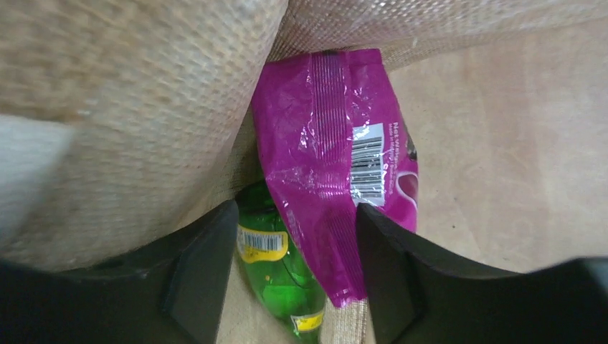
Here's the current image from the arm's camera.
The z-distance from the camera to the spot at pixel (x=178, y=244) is 92 millimetres.
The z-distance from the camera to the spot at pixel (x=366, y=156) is 156 millimetres.
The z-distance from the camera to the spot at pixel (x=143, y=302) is 62 millimetres.
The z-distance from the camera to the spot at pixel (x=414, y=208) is 170 millimetres.
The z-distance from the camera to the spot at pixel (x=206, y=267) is 104 millimetres.
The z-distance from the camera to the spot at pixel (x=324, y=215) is 150 millimetres.
